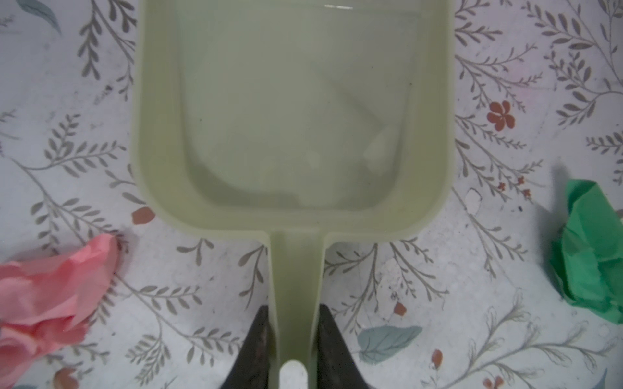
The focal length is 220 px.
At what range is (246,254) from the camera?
0.10 meters

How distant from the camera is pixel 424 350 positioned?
0.356 ft

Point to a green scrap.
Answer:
(592, 256)

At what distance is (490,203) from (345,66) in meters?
0.10

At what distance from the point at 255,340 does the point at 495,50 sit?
6.48 inches

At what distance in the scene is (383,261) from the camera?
0.11 meters

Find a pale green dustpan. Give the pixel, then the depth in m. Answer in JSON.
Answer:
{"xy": [292, 117], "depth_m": 0.104}

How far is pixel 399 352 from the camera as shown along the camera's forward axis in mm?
108

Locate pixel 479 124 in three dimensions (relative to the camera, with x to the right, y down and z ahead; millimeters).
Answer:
(94, -32, 109)

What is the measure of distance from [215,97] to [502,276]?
164 millimetres

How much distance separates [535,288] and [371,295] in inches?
3.32

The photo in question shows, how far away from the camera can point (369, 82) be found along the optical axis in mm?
105

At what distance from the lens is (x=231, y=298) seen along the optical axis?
0.10 m

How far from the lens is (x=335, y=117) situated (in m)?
0.10

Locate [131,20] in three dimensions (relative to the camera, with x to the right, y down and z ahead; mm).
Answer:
(-75, -76, 102)

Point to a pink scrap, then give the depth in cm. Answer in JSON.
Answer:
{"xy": [51, 295], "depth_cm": 8.9}

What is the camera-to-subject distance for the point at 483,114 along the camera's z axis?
0.358 ft
